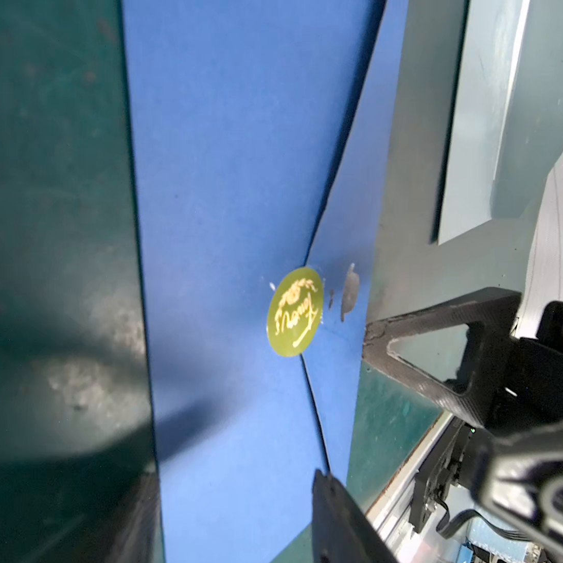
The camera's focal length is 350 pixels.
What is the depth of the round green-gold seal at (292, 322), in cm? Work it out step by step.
Actual size ~ 3.2 cm
Endpoints: (285, 356), (306, 267)
Apparent size = sqrt((306 - 285)**2 + (356 - 267)**2) = 91 px
Depth = focal length * actual size / apparent size = 350 * 3.2 / 91 = 12.3 cm
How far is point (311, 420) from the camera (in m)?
0.153
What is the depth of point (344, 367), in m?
0.164
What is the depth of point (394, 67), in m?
0.137
